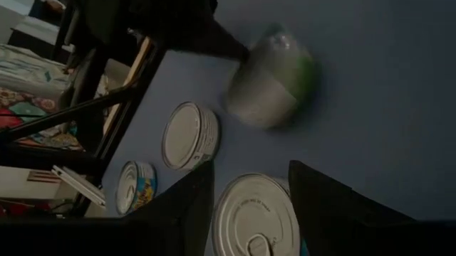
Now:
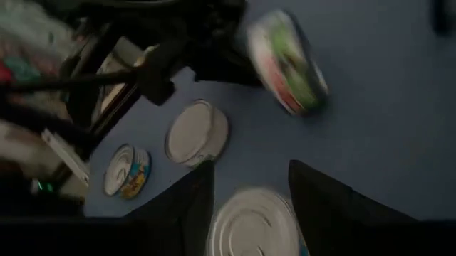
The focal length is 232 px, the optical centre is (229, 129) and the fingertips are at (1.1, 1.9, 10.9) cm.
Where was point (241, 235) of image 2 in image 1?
[245, 225]
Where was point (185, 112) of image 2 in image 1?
[175, 117]
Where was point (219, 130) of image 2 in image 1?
[209, 128]
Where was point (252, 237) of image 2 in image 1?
[256, 226]
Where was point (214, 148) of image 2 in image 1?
[208, 148]
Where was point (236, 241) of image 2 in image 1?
[241, 233]
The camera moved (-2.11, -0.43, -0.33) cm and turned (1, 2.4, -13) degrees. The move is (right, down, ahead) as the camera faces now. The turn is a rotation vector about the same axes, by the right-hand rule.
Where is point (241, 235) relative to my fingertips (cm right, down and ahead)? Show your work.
Match in image 1: (245, 225)
Lens distortion: small
Without the rotation = (245, 225) rotated by (-1, -2.4, 13) degrees = (213, 230)
Parallax in x = 213 - 241 = -28 px
Pixels from centre = 213 - 229 = -16 px
Depth = (focal length * move right - pixels from centre * move ahead) / parallax = (232 * (-2.11) - (-16) * (-0.33)) / (-28) = (-489.52 - 5.28) / (-28) = -494.8 / (-28) = 17.7 cm
Right of the camera = (x - centre x) * depth / focal length = (241 - 229) * 17.7 / 232 = 0.9 cm
Down from the camera = (y - centre y) * depth / focal length = (235 - 129) * 17.7 / 232 = 8.1 cm
Offset = (right, down, depth) - fingertips = (0.9, 8.1, 17.7) - (1.1, 1.9, 10.9) = (-0.2, 6.2, 6.8) cm
Between the fingers? no
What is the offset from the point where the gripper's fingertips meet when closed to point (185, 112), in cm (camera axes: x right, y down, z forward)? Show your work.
Match in image 1: (175, 117)
Lens distortion: small
Without the rotation = (175, 117) rotated by (-1, -2.4, 13) degrees = (168, 108)
Parallax in x = 168 - 185 = -17 px
Pixels from centre = 168 - 229 = -61 px
Depth = (focal length * move right - pixels from centre * move ahead) / parallax = (232 * (-2.11) - (-61) * (-0.33)) / (-17) = (-489.52 - 20.13) / (-17) = -509.65 / (-17) = 30.0 cm
Right of the camera = (x - centre x) * depth / focal length = (185 - 229) * 30.0 / 232 = -5.7 cm
Down from the camera = (y - centre y) * depth / focal length = (112 - 129) * 30.0 / 232 = -2.2 cm
Offset = (right, down, depth) - fingertips = (-5.7, -2.2, 30.0) - (1.1, 1.9, 10.9) = (-6.8, -4.1, 19.1) cm
Between the fingers? no
